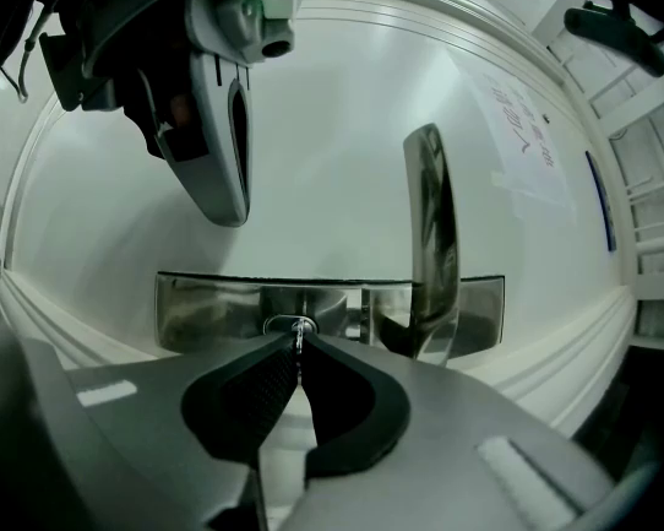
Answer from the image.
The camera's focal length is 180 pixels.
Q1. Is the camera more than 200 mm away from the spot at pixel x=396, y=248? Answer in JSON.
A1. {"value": false}

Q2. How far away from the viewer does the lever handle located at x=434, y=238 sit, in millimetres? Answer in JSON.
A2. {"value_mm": 83}

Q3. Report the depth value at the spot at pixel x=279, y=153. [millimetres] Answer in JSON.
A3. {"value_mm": 144}

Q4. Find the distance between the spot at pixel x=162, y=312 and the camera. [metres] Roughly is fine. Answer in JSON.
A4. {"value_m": 0.13}

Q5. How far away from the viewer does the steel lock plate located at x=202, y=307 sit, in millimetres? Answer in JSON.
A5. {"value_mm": 129}

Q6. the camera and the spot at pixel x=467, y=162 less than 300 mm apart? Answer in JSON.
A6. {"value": true}

